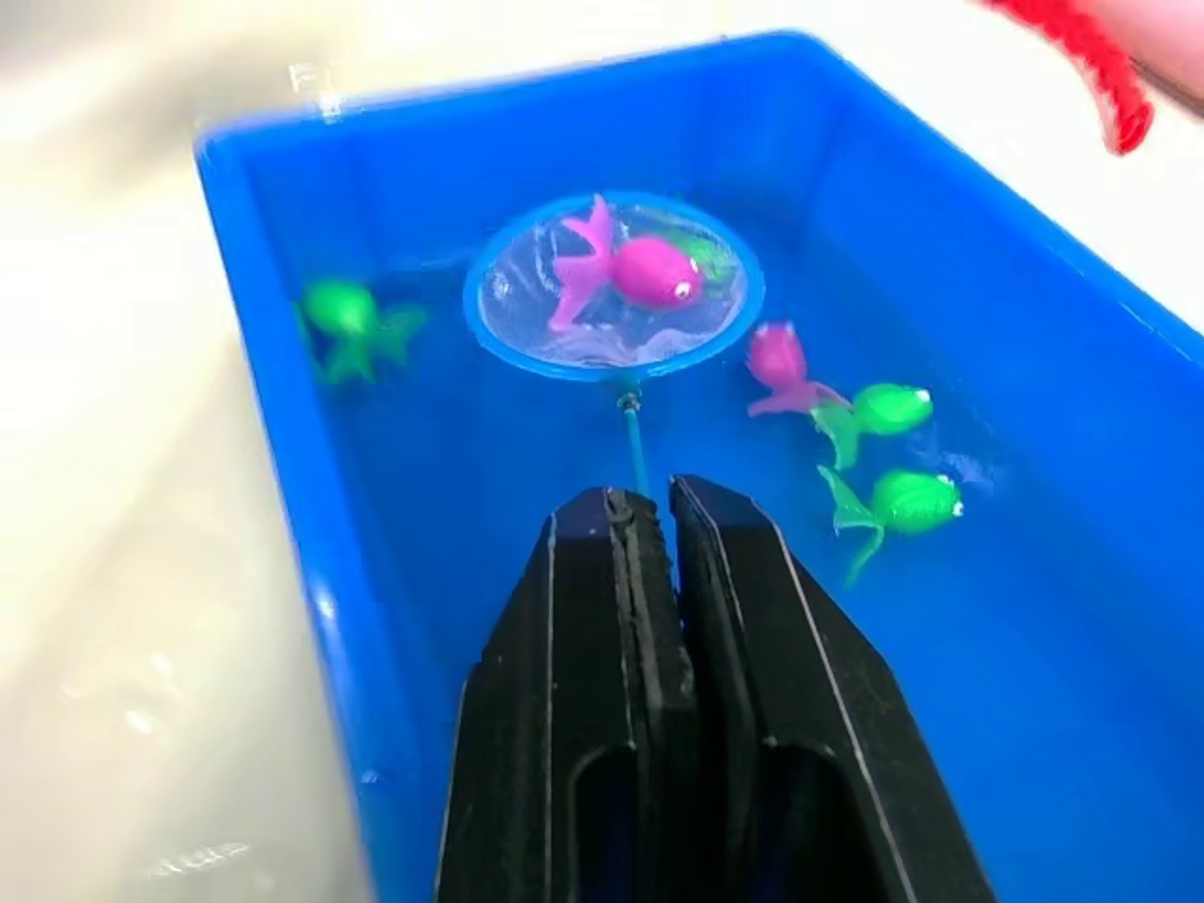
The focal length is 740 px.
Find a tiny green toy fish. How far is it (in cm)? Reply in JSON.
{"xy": [913, 503], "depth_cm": 18.9}
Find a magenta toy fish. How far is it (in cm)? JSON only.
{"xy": [653, 277], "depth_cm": 18.5}
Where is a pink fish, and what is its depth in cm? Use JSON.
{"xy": [776, 348], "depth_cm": 21.9}
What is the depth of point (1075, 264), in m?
0.181
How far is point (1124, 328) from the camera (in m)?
0.174
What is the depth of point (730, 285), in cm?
18.4
